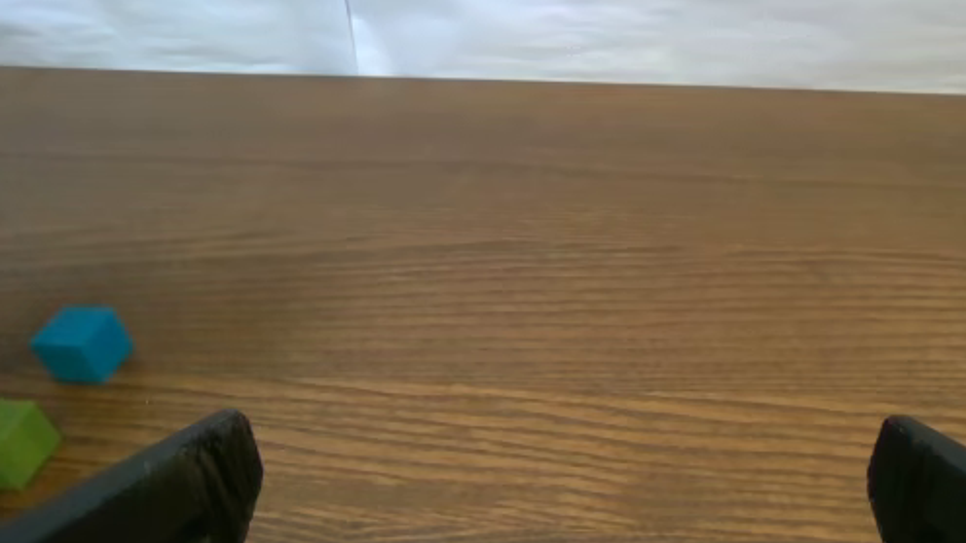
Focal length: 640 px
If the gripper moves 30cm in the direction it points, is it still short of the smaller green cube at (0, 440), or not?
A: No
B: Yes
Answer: A
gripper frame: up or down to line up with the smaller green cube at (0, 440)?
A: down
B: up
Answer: A
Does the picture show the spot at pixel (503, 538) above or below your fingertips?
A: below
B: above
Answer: A
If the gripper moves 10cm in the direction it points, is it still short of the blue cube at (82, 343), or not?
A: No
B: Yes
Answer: B
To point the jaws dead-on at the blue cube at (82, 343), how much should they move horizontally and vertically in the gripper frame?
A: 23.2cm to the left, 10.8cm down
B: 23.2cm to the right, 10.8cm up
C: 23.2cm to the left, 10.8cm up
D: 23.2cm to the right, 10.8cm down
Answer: A
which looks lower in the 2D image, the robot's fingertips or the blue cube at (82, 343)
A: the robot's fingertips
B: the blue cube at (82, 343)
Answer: A
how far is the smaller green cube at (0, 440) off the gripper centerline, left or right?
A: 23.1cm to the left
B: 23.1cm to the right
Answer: A
